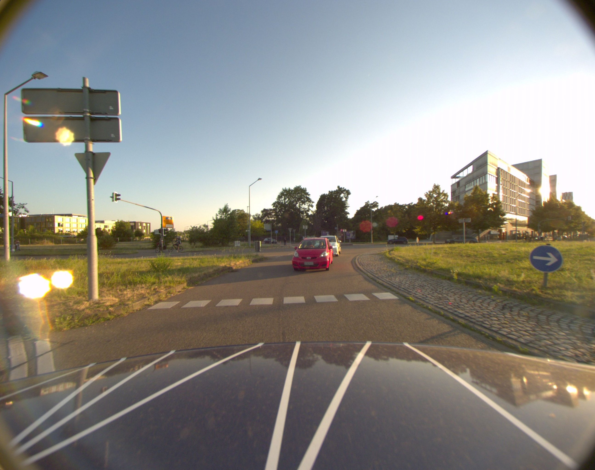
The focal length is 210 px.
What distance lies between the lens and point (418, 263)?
955 cm

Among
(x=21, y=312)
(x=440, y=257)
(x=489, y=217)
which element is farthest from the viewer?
(x=489, y=217)

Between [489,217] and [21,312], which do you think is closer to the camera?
[21,312]

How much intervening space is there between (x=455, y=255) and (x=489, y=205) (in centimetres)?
4385

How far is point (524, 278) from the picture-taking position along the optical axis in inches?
212

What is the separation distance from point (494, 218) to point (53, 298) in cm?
6094

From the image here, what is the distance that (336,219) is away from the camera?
55.2 meters

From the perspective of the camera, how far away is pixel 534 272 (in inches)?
188

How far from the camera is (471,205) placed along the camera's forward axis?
148ft

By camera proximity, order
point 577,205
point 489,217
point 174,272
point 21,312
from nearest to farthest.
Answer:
point 21,312 → point 174,272 → point 489,217 → point 577,205

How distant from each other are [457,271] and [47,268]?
59.4 ft

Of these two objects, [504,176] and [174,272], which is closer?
[174,272]

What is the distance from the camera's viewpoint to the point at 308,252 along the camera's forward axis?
9.57 metres

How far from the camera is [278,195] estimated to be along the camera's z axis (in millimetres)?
77895

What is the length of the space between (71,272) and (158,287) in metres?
6.84

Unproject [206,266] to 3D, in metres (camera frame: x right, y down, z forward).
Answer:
(-4.73, 1.48, 10.76)

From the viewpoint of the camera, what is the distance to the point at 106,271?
354 inches

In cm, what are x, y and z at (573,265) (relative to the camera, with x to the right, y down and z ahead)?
(1051, 106, 799)

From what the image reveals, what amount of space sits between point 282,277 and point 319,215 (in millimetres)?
52508

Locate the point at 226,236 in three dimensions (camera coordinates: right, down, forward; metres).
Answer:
(-12.81, -0.17, 37.30)

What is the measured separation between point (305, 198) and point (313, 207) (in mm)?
4489

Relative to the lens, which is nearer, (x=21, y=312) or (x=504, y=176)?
(x=21, y=312)

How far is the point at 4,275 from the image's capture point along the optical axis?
884 centimetres
